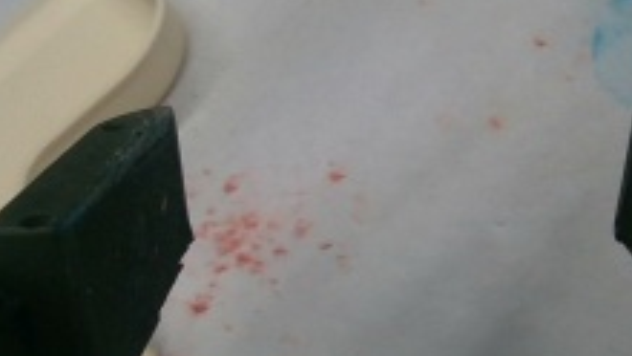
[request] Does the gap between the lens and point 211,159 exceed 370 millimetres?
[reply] No
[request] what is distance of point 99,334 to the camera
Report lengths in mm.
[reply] 80 millimetres
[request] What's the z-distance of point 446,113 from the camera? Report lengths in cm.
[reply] 17.2 centimetres
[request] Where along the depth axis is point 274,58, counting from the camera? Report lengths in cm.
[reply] 20.7 centimetres
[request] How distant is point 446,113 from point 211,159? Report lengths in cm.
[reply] 7.3 centimetres
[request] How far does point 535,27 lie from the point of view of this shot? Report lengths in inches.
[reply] 6.9 inches
